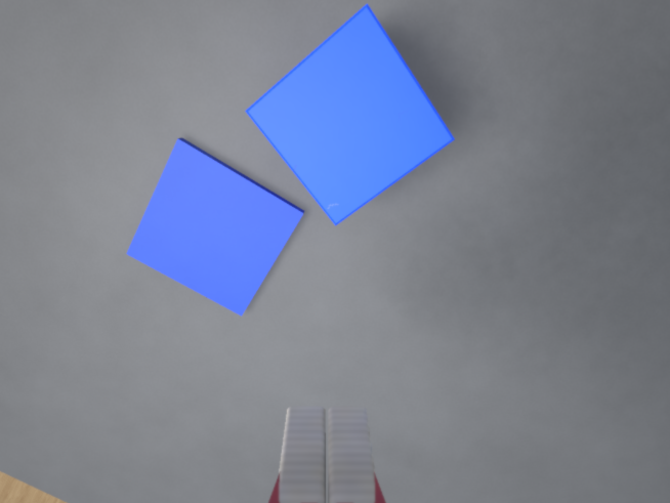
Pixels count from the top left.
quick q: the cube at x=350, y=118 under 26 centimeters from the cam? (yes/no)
yes

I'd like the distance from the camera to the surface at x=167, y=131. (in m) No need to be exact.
Roughly 0.16 meters from the viewpoint.

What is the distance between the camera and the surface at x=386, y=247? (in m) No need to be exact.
It's roughly 0.17 meters from the lens.

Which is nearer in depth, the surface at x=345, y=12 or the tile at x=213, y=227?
The surface at x=345, y=12 sits closer.

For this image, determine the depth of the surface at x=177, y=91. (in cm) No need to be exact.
Close to 15 centimeters.

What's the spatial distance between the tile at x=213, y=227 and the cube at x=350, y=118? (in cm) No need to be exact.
Looks like 8 centimeters.

